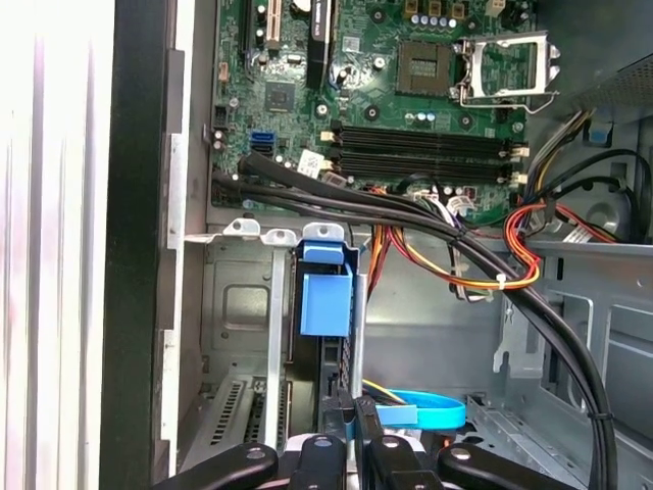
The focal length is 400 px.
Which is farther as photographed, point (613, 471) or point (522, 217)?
point (522, 217)

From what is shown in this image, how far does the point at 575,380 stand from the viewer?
21.7cm

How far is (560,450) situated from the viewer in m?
0.265

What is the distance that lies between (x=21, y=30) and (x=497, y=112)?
37.2 cm

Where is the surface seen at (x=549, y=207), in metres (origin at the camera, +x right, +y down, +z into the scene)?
(0.156, -0.029, 0.280)

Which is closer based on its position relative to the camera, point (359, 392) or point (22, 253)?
point (359, 392)

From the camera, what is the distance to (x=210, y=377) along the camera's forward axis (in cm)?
32.1

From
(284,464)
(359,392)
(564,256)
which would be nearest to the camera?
(284,464)

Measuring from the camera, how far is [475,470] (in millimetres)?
100

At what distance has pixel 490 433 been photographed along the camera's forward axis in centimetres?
28.5

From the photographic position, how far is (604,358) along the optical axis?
0.743ft

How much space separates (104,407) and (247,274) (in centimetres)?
17.8

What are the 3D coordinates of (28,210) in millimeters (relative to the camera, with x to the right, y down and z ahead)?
(-232, -30, 310)

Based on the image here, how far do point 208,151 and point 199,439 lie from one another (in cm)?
19.4

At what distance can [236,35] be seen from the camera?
11.80 inches

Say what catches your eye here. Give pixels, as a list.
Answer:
- blue flat cable (423, 412)
- bundled black cables (408, 214)

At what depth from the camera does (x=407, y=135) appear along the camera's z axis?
1.013 ft

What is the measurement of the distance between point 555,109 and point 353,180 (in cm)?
17.1
